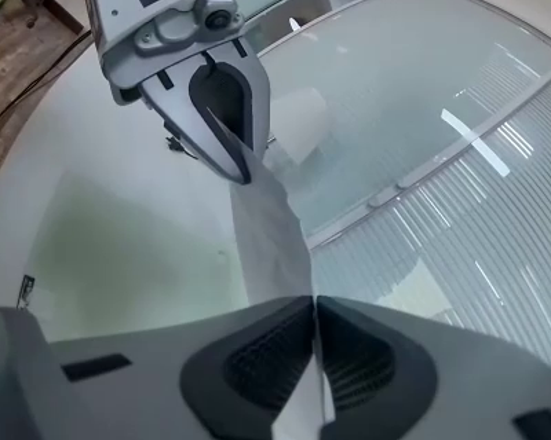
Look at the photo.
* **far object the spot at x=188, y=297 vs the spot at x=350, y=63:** spot at x=350, y=63
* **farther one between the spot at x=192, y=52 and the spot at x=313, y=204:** spot at x=313, y=204
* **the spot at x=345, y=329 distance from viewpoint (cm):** 8.2
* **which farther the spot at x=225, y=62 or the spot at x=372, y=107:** spot at x=372, y=107
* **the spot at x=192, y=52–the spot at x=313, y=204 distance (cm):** 52.7
